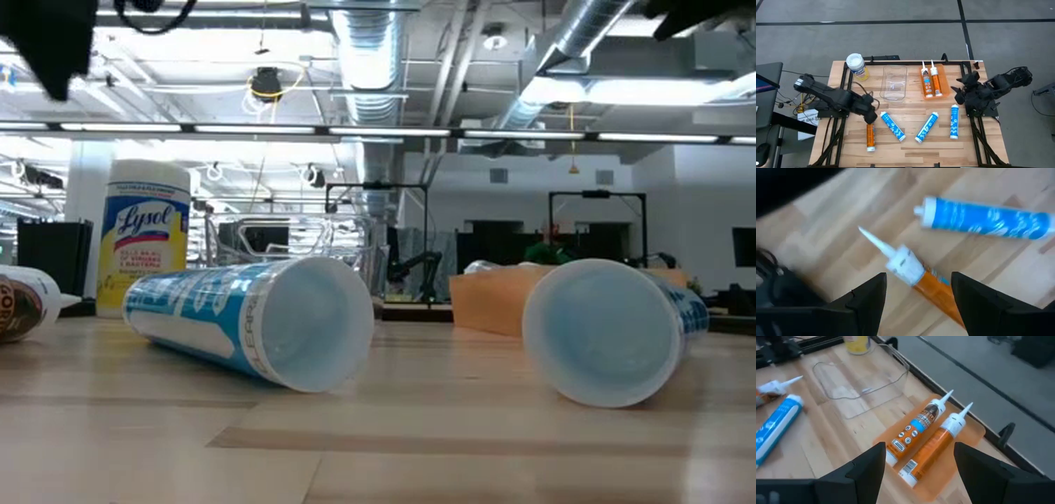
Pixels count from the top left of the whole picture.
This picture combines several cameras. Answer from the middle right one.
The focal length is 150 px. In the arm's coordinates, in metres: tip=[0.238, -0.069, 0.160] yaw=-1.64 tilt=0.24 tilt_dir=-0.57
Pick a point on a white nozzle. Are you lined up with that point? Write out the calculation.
White nozzle: at (878, 244)
Where the gripper would land: (902, 253)
Gap right in the picture ≈ -0.040 m
Gap up in the picture ≈ 0.014 m
Picture right, in the arm's axes = (cos(yaw), sin(yaw)) = (cos(-1.64), sin(-1.64)) = (-0.069, -0.998)
Picture up, in the arm's axes = (-sin(yaw), cos(yaw)) = (0.998, -0.069)
Move = gap right * picture right + gap up * picture up = -0.040 * (-0.069, -0.998) + 0.014 * (0.998, -0.069) = (0.017, 0.039) m
New position = tip + move = (0.238, -0.069) + (0.017, 0.039) = (0.255, -0.030) m
Length of the move = sqrt(0.017^2 + 0.039^2) = 0.043 m
Lined up (within 0.02 m)? 0.043 >= 0.02, so no
